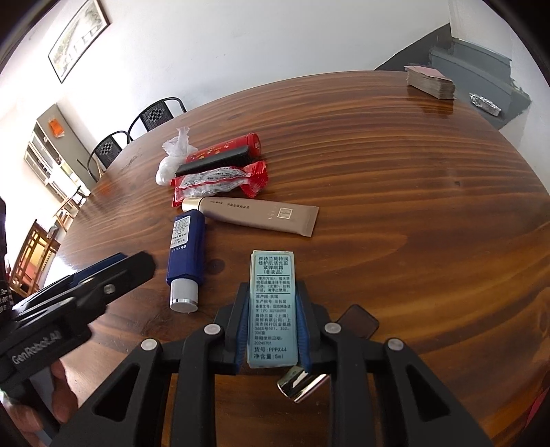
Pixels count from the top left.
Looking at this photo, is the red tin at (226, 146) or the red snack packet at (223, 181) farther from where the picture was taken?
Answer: the red tin
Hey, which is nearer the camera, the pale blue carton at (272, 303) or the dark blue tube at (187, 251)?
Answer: the pale blue carton
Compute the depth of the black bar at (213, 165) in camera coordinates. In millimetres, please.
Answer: 210 mm
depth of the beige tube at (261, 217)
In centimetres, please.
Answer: 16.7 cm
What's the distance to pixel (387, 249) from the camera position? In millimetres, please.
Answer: 128 mm
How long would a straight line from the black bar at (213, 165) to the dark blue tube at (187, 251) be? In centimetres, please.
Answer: 10.4 cm
